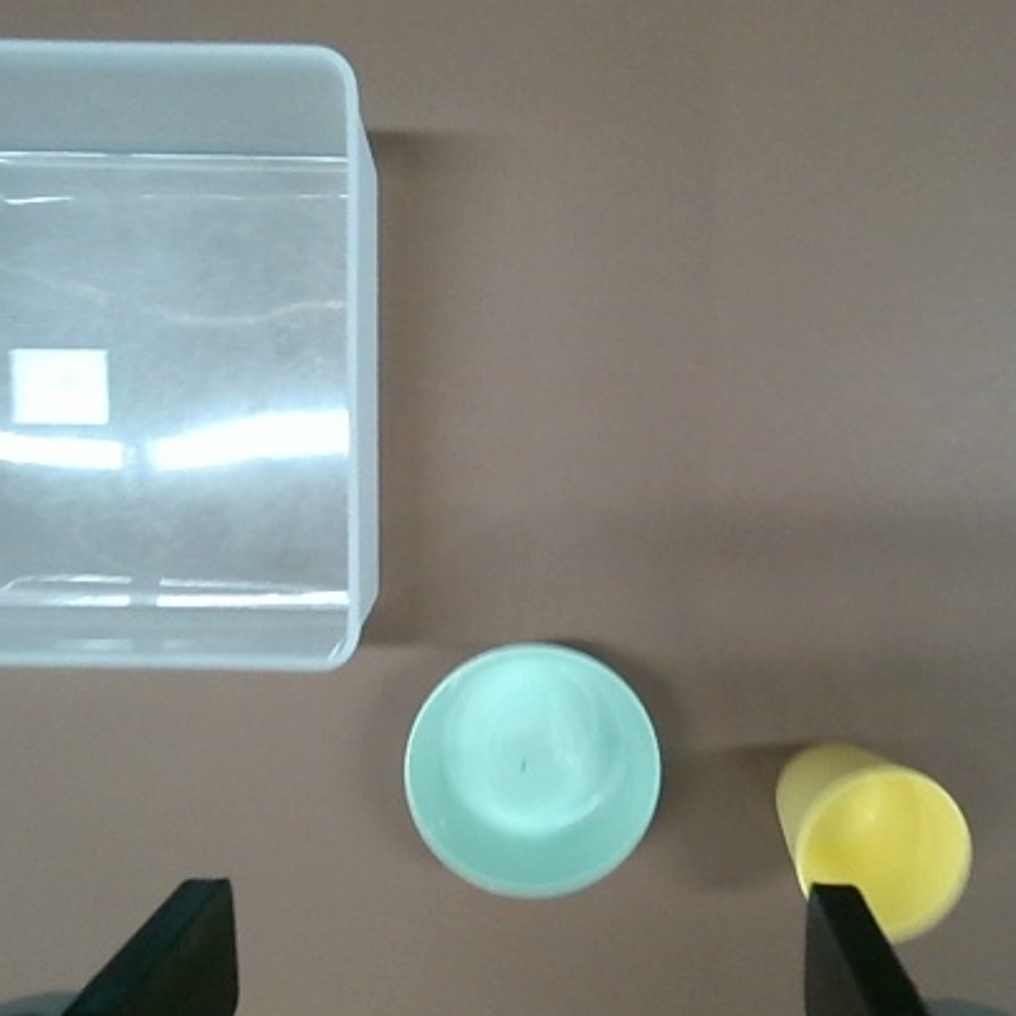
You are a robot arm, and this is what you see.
[request] Which way should the camera pan to bring the yellow cup to the centre of the view, right or left?
[reply] right
[request] With 12 o'clock as straight ahead, which is closer to the direction of the box at pixel 72,271 for a viewer in front of the camera looking back at it: 9 o'clock or 3 o'clock?
[reply] 3 o'clock
